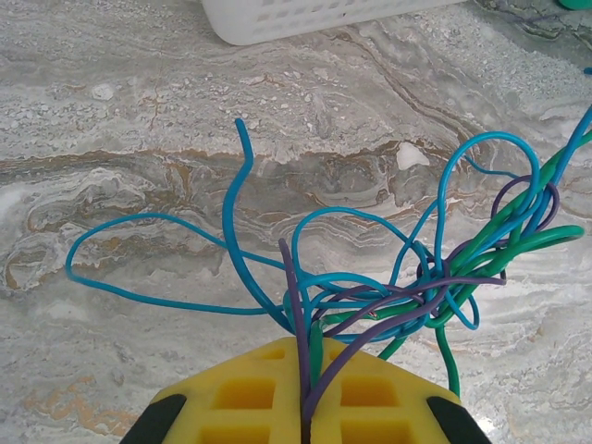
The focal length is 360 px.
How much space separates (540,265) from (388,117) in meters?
0.131

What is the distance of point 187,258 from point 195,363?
1.99 inches

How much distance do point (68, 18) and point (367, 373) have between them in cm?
24.2

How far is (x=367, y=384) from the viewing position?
0.071m

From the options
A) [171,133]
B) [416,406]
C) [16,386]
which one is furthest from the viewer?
[171,133]

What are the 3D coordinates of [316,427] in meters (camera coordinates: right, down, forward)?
(0.002, 0.031, 0.055)

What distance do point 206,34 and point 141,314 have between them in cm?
16.4

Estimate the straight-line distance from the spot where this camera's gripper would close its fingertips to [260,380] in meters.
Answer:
0.024

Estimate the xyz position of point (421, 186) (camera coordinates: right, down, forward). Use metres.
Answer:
(0.073, -0.022, 0.219)

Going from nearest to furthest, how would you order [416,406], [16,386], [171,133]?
[416,406] → [16,386] → [171,133]

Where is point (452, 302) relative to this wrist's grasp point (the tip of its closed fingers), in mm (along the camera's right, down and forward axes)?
(46, -11, 19)

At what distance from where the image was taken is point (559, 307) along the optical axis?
8.52 inches

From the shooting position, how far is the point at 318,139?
0.700ft

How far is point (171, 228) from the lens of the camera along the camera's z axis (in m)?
0.184

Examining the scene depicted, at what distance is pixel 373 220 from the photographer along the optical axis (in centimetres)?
20.7

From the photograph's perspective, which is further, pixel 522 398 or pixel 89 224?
pixel 522 398

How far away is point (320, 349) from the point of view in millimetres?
82

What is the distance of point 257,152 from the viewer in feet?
0.669

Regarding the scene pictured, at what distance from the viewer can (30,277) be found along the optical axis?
0.166 metres

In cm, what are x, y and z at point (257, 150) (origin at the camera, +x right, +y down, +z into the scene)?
(-2.4, -4.1, 20.4)

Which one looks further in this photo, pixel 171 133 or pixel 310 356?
pixel 171 133

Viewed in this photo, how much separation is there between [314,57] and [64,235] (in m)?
0.174

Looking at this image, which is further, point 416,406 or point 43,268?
point 43,268

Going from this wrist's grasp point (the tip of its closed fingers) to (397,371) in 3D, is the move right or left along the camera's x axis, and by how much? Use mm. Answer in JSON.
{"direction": "right", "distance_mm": 18}

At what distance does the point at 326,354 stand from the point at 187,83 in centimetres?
18.1

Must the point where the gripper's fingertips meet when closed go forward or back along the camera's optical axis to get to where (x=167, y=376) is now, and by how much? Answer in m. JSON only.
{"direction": "forward", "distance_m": 0.074}

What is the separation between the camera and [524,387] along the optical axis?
19.9 cm
